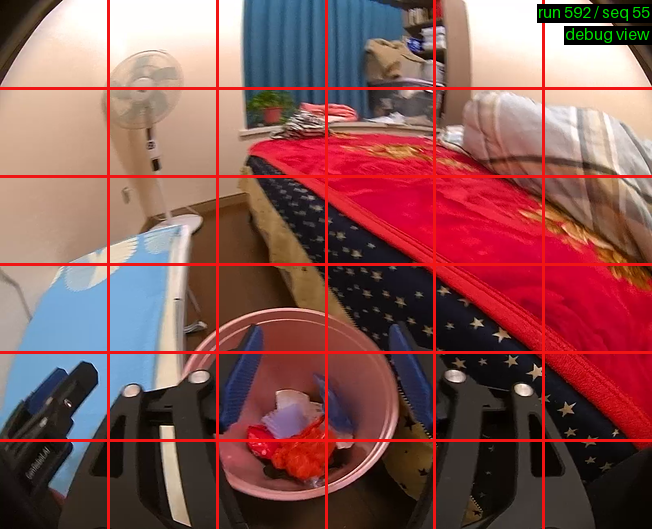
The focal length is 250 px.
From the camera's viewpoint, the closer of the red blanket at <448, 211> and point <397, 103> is the red blanket at <448, 211>.
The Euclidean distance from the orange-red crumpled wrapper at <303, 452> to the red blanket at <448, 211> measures 377 millimetres.
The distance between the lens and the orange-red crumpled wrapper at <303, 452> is 284 millimetres.
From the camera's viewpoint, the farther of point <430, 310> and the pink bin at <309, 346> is the pink bin at <309, 346>.
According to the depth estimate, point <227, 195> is 1553 millimetres from the camera.
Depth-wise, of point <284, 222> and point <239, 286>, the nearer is point <284, 222>.
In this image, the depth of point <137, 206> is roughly 1199 millimetres.
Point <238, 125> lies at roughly 1345 millimetres from the camera.
